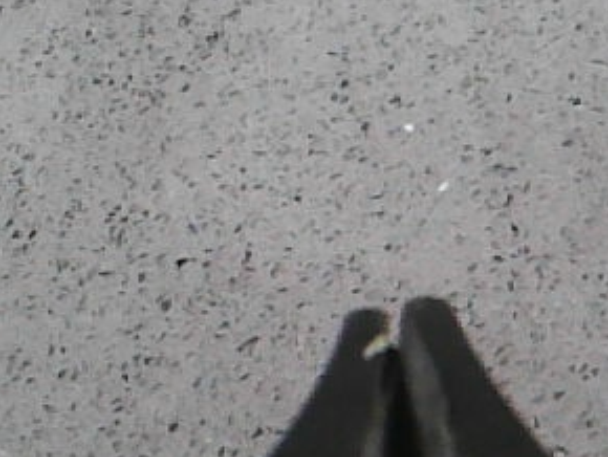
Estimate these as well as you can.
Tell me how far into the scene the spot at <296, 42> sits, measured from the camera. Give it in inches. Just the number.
11.0
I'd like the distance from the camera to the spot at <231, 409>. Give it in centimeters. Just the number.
23.3
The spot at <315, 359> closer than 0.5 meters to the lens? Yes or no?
Yes
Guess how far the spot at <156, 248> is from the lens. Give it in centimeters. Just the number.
25.6
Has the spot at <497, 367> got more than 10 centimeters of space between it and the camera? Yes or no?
Yes
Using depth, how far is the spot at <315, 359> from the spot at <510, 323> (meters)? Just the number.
0.044
